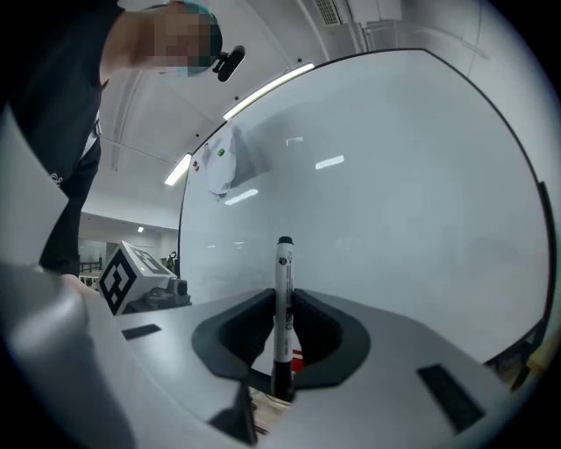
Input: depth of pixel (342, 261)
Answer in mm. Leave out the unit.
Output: 196
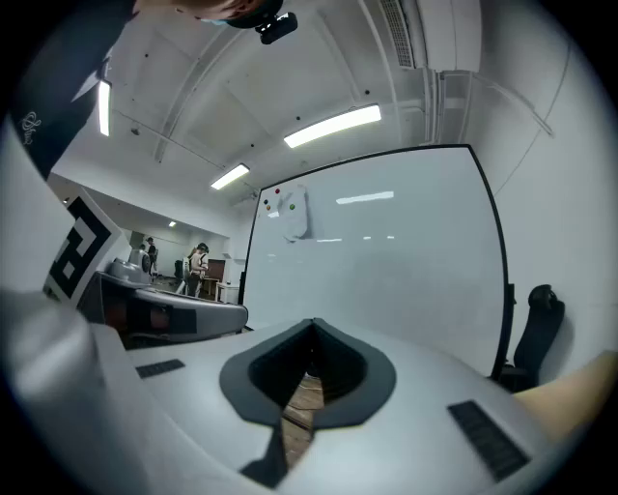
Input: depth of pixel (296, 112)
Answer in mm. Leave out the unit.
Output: 1669
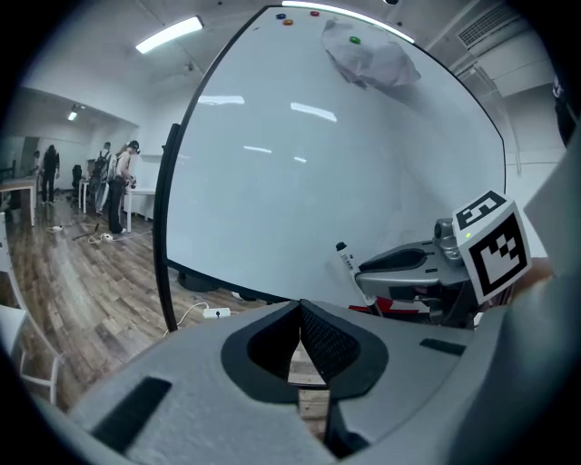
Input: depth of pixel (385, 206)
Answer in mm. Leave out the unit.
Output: 242
